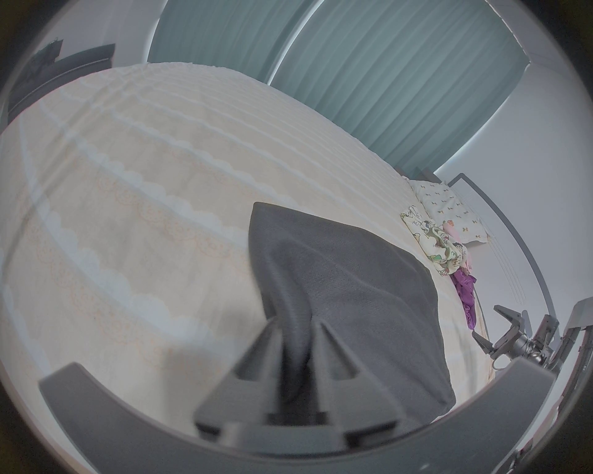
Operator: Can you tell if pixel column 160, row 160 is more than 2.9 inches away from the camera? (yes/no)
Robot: Yes
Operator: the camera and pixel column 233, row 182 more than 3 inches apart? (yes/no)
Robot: Yes
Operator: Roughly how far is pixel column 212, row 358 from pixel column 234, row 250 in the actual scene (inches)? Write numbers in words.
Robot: Three inches
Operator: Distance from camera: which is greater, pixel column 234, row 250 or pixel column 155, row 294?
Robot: Pixel column 234, row 250
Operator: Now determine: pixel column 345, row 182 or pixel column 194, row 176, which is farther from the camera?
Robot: Pixel column 345, row 182
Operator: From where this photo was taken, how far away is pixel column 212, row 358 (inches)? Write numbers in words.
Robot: Three inches
